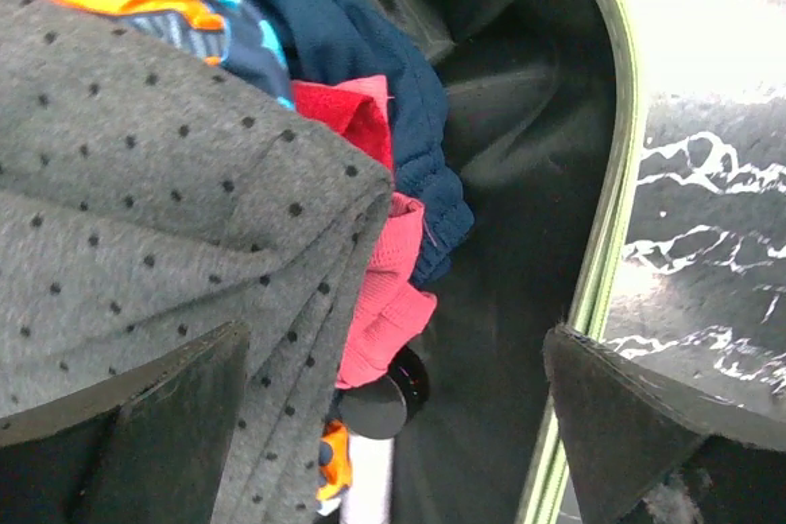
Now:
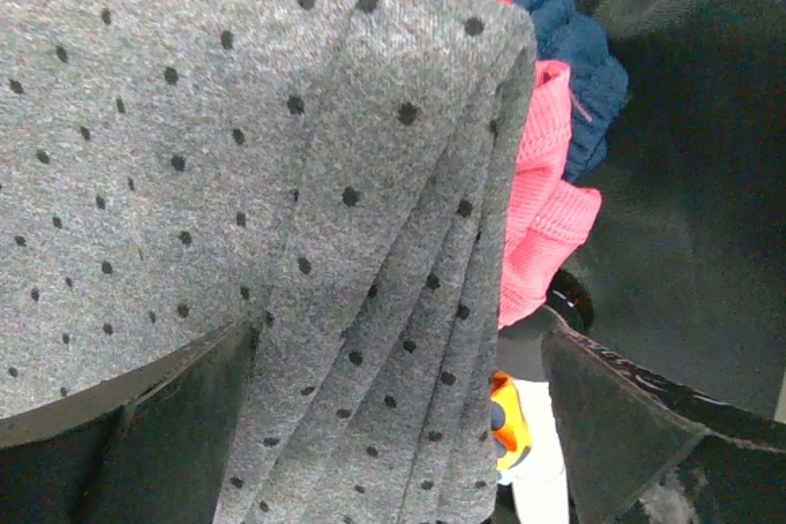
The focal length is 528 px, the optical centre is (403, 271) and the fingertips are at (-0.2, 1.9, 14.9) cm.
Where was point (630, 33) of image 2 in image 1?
[484, 188]
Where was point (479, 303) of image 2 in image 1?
[322, 357]
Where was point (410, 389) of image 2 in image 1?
[259, 416]
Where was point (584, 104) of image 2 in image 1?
[434, 233]
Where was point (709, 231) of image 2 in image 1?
[515, 336]
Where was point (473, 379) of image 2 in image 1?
[310, 416]
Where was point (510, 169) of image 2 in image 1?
[361, 268]
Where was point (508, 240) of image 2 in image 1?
[362, 319]
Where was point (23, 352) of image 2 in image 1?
out of view
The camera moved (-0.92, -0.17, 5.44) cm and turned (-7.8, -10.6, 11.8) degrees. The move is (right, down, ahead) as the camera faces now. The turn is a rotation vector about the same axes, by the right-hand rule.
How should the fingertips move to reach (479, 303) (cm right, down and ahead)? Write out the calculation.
In image 1: (322, 357)
Lens distortion: small
Without the rotation = (322, 357) rotated by (7.8, 10.6, -11.8) degrees = (432, 289)
Disparity in x = 432 − 479 = -47 px
Pixels from centre = 432 − 403 = 29 px
Depth = (focal length × move right − pixels from centre × move ahead) / disparity = (528 × (-0.92) − 29 × 5.44) / (-47) = (-485.76 − 157.76) / (-47) = -643.52 / (-47) = 13.7 cm
Right of the camera = (x − centre x) × depth / focal length = (479 − 403) × 13.7 / 528 = 2.0 cm
Down from the camera = (y − centre y) × depth / focal length = (303 − 271) × 13.7 / 528 = 0.8 cm
Offset = (right, down, depth) − fingertips = (2.0, 0.8, 13.7) − (-0.2, 1.9, 14.9) = (2.2, -1.1, -1.2) cm
Would closing now pinch that exact spot? maybe
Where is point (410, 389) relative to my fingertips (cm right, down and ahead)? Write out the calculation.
In image 1: (259, 416)
Lens distortion: small
Without the rotation = (259, 416) rotated by (7.8, 10.6, -11.8) degrees = (386, 353)
Disparity in y = 353 − 389 = -36 px
Pixels from centre = 353 − 271 = 82 px
Depth = (focal length × move down − pixels from centre × move ahead) / disparity = (528 × (-0.17) − 82 × 5.44) / (-36) = (-89.76 − 446.08) / (-36) = -535.84 / (-36) = 14.9 cm
Right of the camera = (x − centre x) × depth / focal length = (410 − 403) × 14.9 / 528 = 0.2 cm
Down from the camera = (y − centre y) × depth / focal length = (389 − 271) × 14.9 / 528 = 3.3 cm
Offset = (right, down, depth) − fingertips = (0.2, 3.3, 14.9) − (-0.2, 1.9, 14.9) = (0.4, 1.4, 0.0) cm
Would closing now pinch that exact spot? yes
